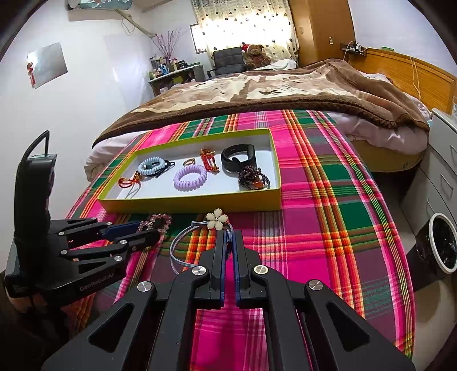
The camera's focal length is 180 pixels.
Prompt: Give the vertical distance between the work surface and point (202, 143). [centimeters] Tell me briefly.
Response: It's 1.9 centimeters up.

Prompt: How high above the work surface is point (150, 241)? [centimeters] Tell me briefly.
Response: Its height is 2.0 centimeters.

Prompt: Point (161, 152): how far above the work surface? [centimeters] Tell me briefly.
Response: It's 1.6 centimeters up.

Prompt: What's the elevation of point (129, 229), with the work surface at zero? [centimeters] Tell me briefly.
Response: It's 3.0 centimeters up.

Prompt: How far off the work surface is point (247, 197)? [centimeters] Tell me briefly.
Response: It's 2.6 centimeters up.

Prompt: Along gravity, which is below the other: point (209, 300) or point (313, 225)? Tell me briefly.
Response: It's point (313, 225).

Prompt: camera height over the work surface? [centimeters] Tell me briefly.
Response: It's 15.7 centimeters up.

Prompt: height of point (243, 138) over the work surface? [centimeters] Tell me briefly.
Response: Its height is 1.9 centimeters.

